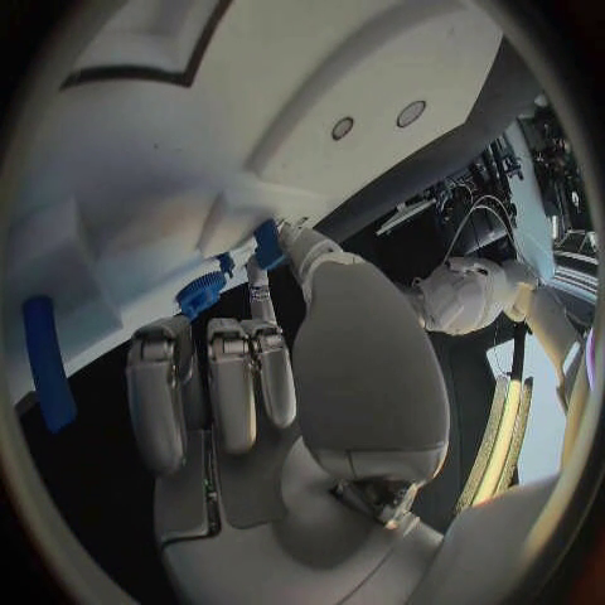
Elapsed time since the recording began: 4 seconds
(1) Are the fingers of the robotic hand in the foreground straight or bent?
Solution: Bent
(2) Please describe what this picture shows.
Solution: A wrist camera view shows a grey and white robotic hand beside a pale surface with several blue parts, including a toothed gear, while another robotic arm and assorted equipment appear in the background.
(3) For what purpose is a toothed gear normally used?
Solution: Transmitting rotational motion
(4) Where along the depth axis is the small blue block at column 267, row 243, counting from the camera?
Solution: 4.7 inches
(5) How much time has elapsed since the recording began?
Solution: 4 seconds have elapsed since the recording began.
